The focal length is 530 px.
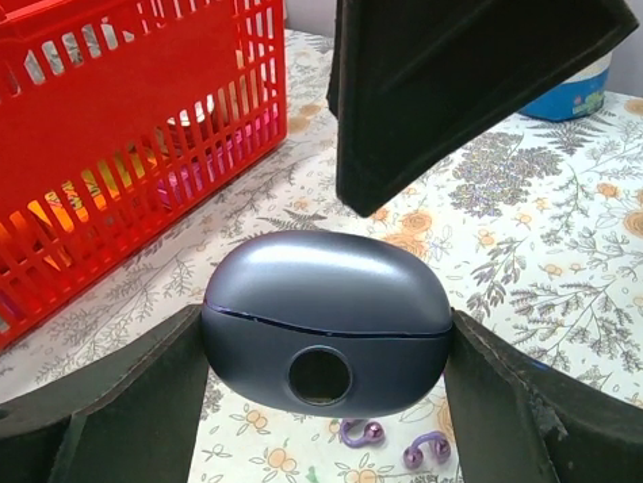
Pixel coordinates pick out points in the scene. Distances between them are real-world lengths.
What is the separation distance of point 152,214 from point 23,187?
0.13 m

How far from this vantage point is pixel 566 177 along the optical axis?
1.723 ft

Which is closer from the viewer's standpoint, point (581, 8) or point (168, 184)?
point (581, 8)

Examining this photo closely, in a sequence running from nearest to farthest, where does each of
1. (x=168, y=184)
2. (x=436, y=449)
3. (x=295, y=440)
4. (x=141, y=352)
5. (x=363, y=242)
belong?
(x=141, y=352)
(x=363, y=242)
(x=436, y=449)
(x=295, y=440)
(x=168, y=184)

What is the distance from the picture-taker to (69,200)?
16.78 inches

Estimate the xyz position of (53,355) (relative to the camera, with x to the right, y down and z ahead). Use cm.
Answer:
(-21.9, 9.3, 43.3)

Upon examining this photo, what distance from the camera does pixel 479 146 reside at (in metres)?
0.58

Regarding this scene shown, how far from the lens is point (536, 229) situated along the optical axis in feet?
1.56

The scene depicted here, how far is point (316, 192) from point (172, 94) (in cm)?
17.1

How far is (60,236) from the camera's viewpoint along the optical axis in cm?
43.4

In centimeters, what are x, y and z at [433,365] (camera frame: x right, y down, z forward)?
(2.7, 3.0, 12.7)

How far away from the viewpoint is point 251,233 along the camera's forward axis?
51.8 centimetres

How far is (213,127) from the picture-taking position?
533 millimetres

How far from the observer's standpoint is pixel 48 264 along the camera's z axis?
1.461ft

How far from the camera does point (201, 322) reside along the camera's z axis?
13.4 centimetres

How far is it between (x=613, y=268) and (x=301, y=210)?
28.7cm

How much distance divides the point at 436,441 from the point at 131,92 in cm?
34.8

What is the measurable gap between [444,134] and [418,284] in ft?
0.13

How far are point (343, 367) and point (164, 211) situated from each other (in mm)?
428

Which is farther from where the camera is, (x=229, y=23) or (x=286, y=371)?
(x=229, y=23)

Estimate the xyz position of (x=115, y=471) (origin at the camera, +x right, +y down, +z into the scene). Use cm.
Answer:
(-3.3, 3.7, 8.4)

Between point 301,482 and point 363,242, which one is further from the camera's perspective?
point 301,482

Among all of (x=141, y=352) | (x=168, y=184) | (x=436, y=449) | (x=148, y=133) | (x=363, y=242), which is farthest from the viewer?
(x=168, y=184)
